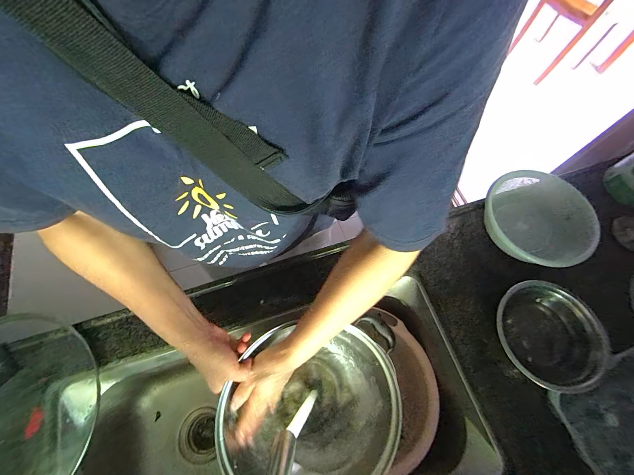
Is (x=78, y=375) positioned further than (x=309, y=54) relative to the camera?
Yes

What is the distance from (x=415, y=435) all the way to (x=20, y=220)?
0.71 metres

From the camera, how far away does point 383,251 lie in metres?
0.31

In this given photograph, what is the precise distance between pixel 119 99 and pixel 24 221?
0.769 ft

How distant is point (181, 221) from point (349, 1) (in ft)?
0.81

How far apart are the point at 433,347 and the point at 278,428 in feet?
1.13

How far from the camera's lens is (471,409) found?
52.8 centimetres

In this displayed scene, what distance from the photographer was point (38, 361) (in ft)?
1.64

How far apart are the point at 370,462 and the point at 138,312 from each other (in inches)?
16.69

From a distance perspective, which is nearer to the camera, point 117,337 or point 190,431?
point 117,337

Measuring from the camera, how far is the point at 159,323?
1.167ft

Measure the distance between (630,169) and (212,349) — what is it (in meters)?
0.95

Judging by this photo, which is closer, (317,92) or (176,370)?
(317,92)

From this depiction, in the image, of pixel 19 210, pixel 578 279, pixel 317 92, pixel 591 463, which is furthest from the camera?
pixel 578 279

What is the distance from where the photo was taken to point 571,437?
1.529ft

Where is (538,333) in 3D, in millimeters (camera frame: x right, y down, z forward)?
(430, 187, 538)

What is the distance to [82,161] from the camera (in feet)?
0.61

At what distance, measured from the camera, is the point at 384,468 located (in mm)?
423

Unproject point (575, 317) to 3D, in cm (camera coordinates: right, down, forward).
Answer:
(48.9, 15.2, 52.5)

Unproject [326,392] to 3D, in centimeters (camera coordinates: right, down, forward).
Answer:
(1.7, 27.7, 49.7)

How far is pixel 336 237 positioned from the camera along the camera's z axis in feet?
2.36

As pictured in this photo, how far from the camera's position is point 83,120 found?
0.564 feet

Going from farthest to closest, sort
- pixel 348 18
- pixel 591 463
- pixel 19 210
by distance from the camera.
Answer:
1. pixel 591 463
2. pixel 19 210
3. pixel 348 18
